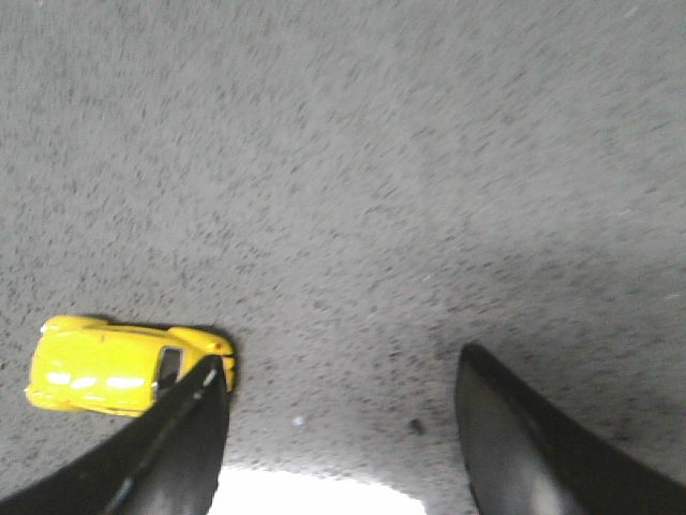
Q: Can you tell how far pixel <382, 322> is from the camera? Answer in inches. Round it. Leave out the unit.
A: 10
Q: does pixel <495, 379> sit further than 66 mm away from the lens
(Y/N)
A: Y.
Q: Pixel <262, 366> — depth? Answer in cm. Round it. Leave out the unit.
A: 27
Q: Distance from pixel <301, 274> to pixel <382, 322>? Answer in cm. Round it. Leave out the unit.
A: 5
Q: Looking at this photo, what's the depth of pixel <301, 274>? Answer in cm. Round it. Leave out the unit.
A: 28
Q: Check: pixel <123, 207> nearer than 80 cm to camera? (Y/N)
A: Y.
